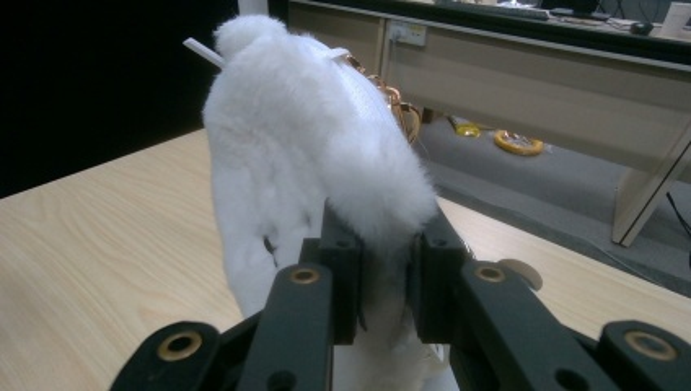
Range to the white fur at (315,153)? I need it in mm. 103 millimetres
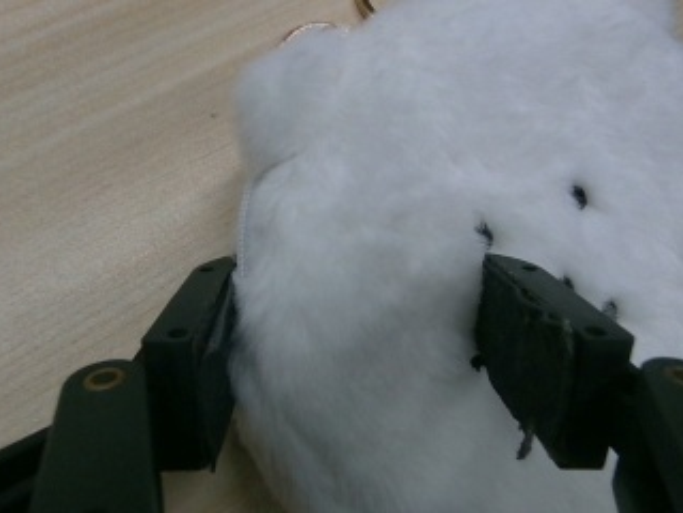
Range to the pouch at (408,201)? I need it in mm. 86 millimetres
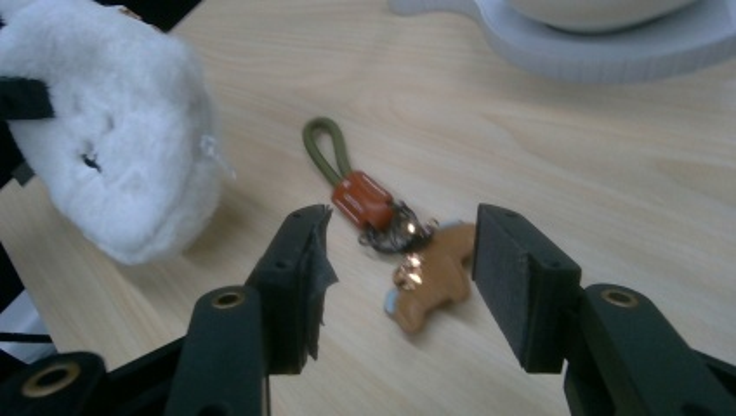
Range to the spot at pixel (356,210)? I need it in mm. 201 millimetres
